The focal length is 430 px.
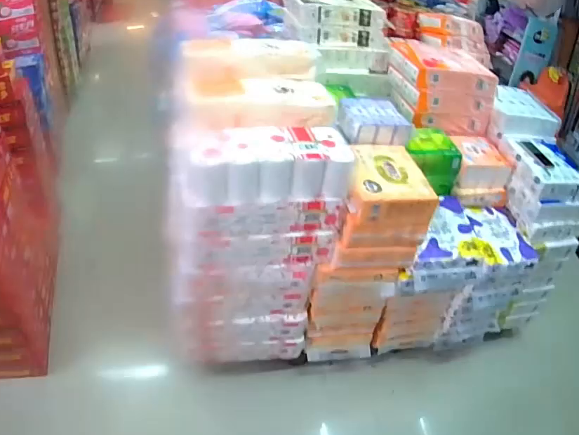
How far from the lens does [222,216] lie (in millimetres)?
1121

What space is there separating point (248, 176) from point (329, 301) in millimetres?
561

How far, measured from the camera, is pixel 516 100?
64.99 inches

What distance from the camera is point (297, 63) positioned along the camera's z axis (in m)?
1.311

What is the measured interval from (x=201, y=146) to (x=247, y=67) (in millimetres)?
355

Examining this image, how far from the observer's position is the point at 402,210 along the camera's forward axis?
47.60 inches

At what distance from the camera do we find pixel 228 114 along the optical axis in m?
1.143

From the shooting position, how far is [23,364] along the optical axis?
1.390 meters

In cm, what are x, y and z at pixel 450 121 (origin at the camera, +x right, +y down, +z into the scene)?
(65.8, -39.0, 163.1)

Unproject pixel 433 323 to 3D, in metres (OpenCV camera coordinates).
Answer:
(0.599, 0.406, 1.653)

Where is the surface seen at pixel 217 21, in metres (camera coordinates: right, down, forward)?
(-0.327, -1.031, 2.074)

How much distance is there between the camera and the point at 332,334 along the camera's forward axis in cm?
157.0

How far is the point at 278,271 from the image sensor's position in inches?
50.49

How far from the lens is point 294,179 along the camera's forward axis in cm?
113.0
